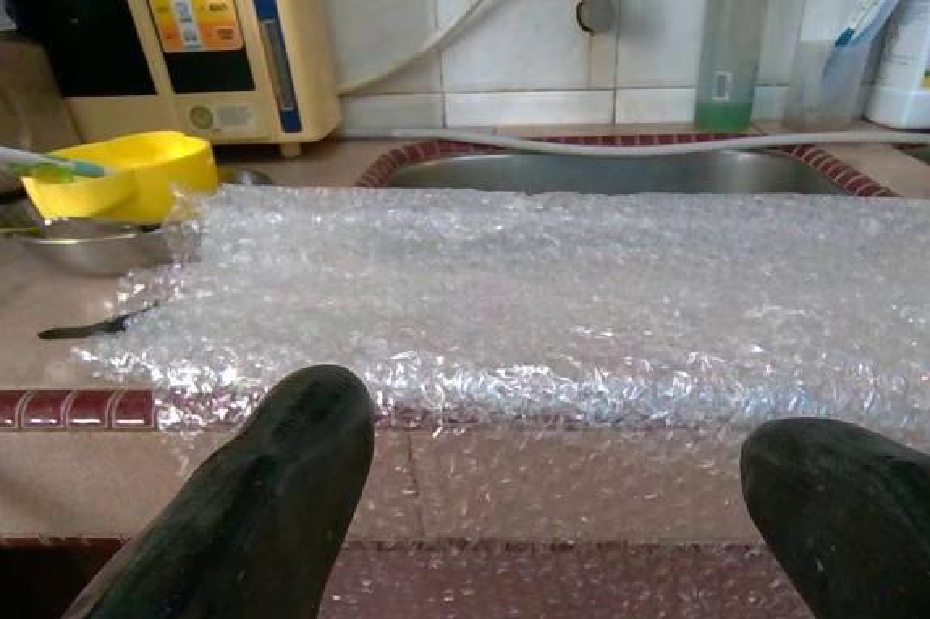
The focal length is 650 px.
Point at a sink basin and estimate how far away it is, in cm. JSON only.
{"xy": [714, 170], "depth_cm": 66.1}
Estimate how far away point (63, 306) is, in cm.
35.0
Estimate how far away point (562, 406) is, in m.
0.24
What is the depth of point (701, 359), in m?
0.24
